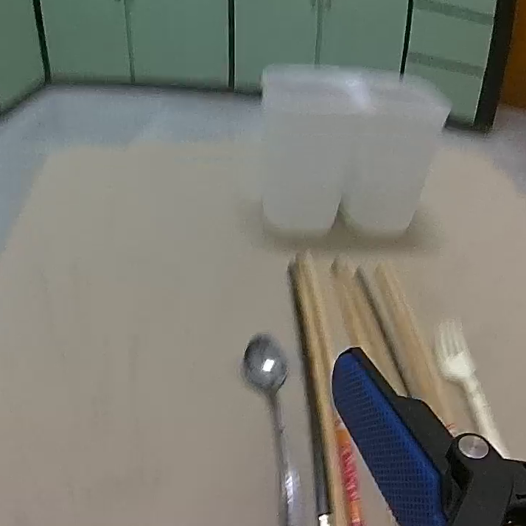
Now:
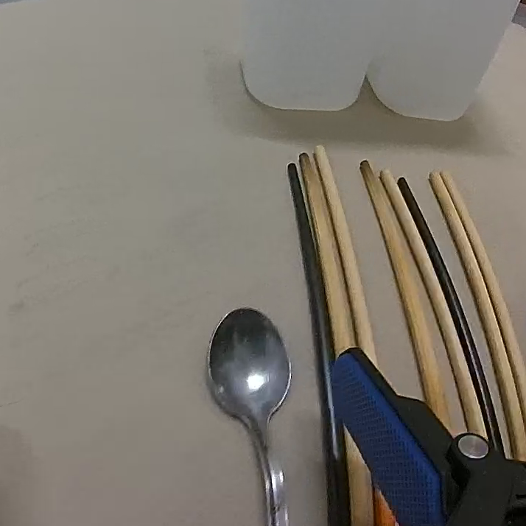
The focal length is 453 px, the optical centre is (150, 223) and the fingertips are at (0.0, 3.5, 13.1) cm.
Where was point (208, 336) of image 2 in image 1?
[241, 348]
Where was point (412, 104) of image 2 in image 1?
[370, 226]
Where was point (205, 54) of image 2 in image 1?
[233, 196]
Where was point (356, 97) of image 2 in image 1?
[333, 223]
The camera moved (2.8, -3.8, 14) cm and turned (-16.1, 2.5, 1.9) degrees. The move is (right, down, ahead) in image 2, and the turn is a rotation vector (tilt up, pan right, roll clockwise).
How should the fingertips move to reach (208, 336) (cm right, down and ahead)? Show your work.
In image 1: (241, 348)
Lens distortion: too large to triangulate
Estimated depth ≈ 15.6 cm
Right of the camera = (x − centre x) × depth / focal length = (208 − 150) × 15.6 / 453 = 2.0 cm
Down from the camera = (y − centre y) × depth / focal length = (336 − 223) × 15.6 / 453 = 3.9 cm
Offset = (right, down, depth) − fingertips = (2.0, 3.9, 15.6) − (0.0, 3.5, 13.1) = (2.0, 0.4, 2.5) cm
Would closing now pinch that exact spot? no
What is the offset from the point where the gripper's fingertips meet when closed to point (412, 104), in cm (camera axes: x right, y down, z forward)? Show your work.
In image 1: (370, 226)
Lens distortion: too large to triangulate
Estimated depth ≈ 21.6 cm
Right of the camera ≈ 14.7 cm
Down from the camera ≈ -6.6 cm
Offset = (right, down, depth) − fingertips = (14.7, -6.6, 21.6) − (0.0, 3.5, 13.1) = (14.7, -10.1, 8.5) cm
Would closing now pinch that exact spot? no
